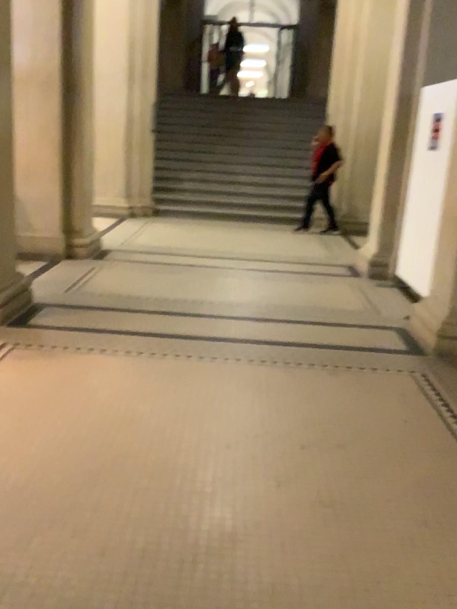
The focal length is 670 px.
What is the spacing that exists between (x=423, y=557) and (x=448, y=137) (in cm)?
302

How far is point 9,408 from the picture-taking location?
11.1 feet

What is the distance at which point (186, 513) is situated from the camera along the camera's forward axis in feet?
8.43

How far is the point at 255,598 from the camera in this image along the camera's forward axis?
212cm

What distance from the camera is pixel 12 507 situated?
2524 mm

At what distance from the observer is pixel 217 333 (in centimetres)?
476

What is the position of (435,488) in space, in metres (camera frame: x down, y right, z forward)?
(0.79, 0.89, 2.87)

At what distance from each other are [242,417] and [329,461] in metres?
0.59

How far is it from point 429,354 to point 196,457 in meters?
2.36

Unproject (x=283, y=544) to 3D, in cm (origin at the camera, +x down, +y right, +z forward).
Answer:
(87, 20, 242)

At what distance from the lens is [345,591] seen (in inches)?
86.0

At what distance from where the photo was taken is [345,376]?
4237 millimetres

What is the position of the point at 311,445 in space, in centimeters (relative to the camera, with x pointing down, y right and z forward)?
(68, 40, 321)

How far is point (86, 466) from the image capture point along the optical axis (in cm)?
285

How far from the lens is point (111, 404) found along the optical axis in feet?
11.6

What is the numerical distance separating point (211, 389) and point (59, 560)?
1.72m

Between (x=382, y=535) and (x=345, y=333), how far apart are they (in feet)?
8.48
